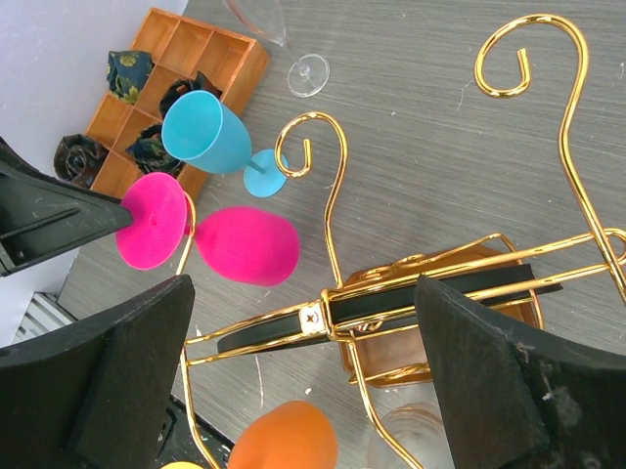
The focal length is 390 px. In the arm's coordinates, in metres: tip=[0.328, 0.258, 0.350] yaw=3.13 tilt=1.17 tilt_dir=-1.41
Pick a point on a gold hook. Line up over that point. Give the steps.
Gold hook: pixel (611, 261)
Spot straight below the gripper: (339, 296)
Gap right in the picture ≈ 0.118 m
Gap up in the picture ≈ 0.010 m
Picture right, in the arm's axes = (cos(yaw), sin(yaw)) = (cos(3.13), sin(3.13)) = (-1.000, 0.012)
Picture up, in the arm's axes = (-sin(yaw), cos(yaw)) = (-0.012, -1.000)
Move = gap right · picture right + gap up · picture up = 0.118 · (-1.000, 0.012) + 0.010 · (-0.012, -1.000) = (-0.118, -0.009) m
Goal = tip + move = (0.328, 0.258) + (-0.118, -0.009) = (0.210, 0.249) m
Distance to move = √((-0.118)² + (-0.009)²) = 0.118 m
Already lined up (within 0.02 m)? 0.118 ≥ 0.02, so no
